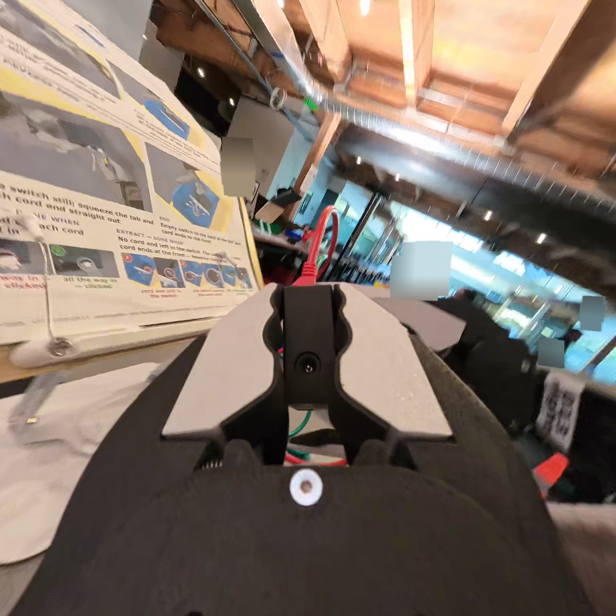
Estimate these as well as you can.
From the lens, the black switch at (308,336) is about 11.8 centimetres away.
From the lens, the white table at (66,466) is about 25.2 centimetres away.
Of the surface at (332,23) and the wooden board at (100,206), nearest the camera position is the wooden board at (100,206).
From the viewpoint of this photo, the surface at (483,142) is 349.2 centimetres away.
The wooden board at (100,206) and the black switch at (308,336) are 22.2 centimetres apart.
